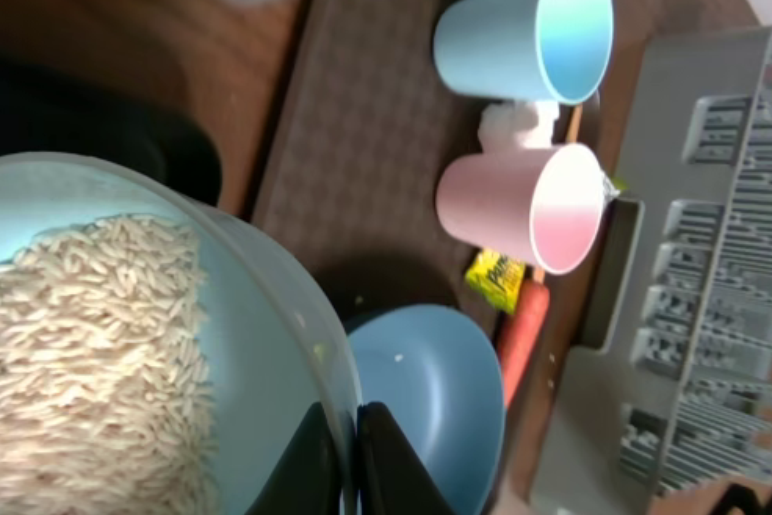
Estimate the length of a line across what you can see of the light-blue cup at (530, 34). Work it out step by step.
Real span ~ 10.2 cm
Endpoints: (436, 34), (613, 34)
Apparent span = 613 - 436 = 177 px
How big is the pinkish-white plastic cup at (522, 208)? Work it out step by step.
Real span ~ 10.2 cm
Endpoints: (437, 208), (602, 208)
Apparent span = 602 - 437 = 165 px
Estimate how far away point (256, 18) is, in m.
0.253
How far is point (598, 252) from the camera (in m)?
0.502
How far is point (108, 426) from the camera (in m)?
0.119
